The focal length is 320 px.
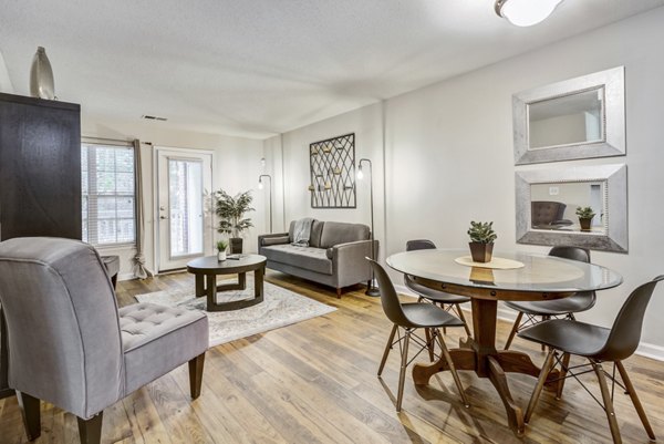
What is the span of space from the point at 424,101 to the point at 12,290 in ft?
12.5

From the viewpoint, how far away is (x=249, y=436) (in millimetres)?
1601

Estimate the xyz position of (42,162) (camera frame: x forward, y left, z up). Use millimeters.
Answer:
(1842, 1651, 341)

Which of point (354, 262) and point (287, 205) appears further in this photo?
point (287, 205)

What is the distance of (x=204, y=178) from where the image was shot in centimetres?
584

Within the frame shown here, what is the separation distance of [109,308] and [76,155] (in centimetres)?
112

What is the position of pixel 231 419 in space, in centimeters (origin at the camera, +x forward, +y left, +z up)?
(173, 54, -106)

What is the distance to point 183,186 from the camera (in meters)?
5.62

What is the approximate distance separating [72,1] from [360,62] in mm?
2193

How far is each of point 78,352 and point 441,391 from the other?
74.0 inches

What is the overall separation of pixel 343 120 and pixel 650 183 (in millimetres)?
3521

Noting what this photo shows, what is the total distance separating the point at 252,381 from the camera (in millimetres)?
2115

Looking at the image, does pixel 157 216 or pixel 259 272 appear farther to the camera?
pixel 157 216

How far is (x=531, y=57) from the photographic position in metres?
2.92

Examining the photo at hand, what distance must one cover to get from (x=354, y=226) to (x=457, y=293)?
9.56 feet

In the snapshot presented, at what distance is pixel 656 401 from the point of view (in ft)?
6.03

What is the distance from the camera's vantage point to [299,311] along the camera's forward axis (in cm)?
342

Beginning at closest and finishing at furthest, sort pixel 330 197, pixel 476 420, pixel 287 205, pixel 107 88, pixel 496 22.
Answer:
pixel 476 420 → pixel 496 22 → pixel 107 88 → pixel 330 197 → pixel 287 205

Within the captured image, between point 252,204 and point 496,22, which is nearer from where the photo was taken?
point 496,22

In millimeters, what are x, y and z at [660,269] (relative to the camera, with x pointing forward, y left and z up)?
(2340, -2378, -345)

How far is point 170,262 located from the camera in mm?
5484

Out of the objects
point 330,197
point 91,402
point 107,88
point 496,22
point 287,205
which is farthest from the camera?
point 287,205

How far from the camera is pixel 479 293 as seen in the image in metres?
1.57
